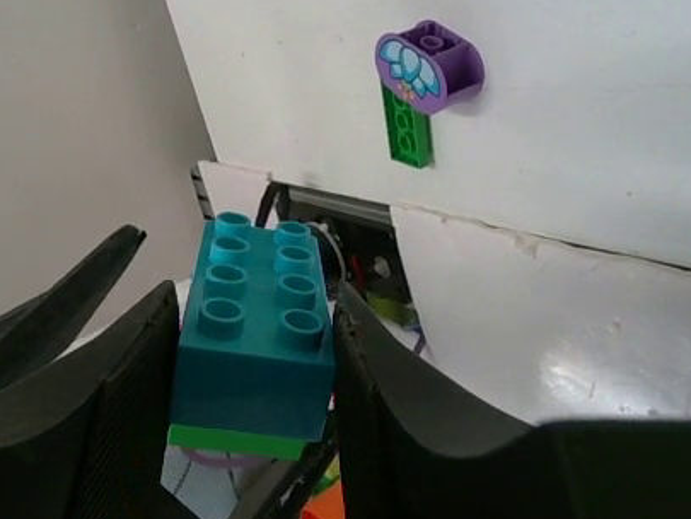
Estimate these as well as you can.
Pick the nearer of pixel (24, 395) and pixel (287, 275).
=> pixel (24, 395)
Tell me how far into the scene pixel (582, 67) sits, measured from the camera. Roughly is fine. Say it as you would aloud.
=> thirty-four centimetres
Is pixel (589, 118) out past 20 centimetres from the camera?
=> yes
In three-dimensional space, how far apart are pixel (408, 395) and pixel (627, 159)? Roughly is fine. Say it as you would aloud.
=> thirty centimetres
How far does pixel (627, 159) lie from the point of view of this shot? Roughly is fine. Say it as you would aloud.
=> thirty-five centimetres
What's the distance to pixel (408, 395) from the camera position? Roughly is fine. Say it as you would aloud.
=> nine centimetres
I need to know if pixel (627, 110) is closer than 60 centimetres to the camera.
=> yes
Not the pixel distance, the real one: how far is pixel (627, 110) from pixel (582, 67)? Roughly is fine. Say it as you would aloud.
=> three centimetres
